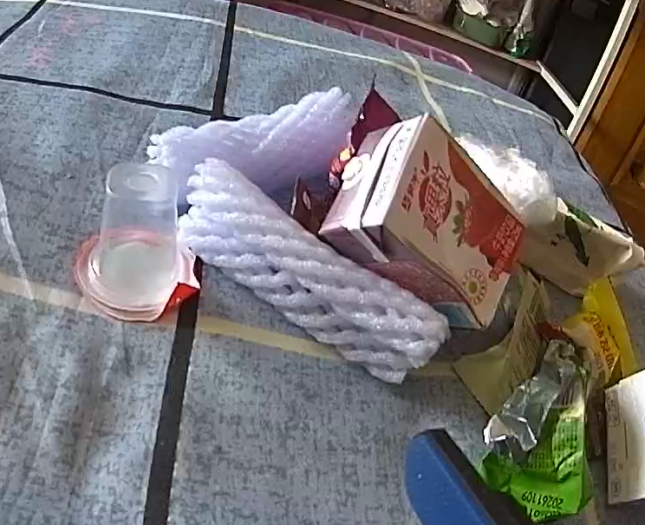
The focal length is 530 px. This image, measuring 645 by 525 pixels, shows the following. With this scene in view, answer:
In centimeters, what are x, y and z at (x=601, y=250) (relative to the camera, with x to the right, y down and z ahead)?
(14.7, -0.7, 25.1)

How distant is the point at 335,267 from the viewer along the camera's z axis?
7.11 inches

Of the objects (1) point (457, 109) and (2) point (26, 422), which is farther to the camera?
(1) point (457, 109)

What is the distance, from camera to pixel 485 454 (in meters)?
0.181

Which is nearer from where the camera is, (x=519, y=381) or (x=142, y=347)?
(x=142, y=347)

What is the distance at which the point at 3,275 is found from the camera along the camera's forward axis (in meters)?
0.168

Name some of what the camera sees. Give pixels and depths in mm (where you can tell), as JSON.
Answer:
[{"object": "red carton", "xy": [433, 215], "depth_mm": 187}, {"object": "upturned clear cup", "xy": [137, 232]}, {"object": "blue checked tablecloth", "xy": [24, 424], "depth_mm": 134}]

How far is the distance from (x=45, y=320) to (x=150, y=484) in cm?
7.0

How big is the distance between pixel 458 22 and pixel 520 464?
126.0 centimetres

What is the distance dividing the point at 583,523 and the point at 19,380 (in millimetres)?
213

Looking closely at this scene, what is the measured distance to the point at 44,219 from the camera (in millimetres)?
193

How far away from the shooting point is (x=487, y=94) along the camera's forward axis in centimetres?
47.2

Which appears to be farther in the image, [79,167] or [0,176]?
[79,167]

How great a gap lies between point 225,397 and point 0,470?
7.5 cm

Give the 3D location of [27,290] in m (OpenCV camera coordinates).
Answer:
(-0.104, 0.010, 0.168)

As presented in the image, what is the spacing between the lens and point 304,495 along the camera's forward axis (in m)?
0.151

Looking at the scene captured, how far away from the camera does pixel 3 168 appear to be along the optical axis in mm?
205

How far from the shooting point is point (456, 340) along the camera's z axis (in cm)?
22.0
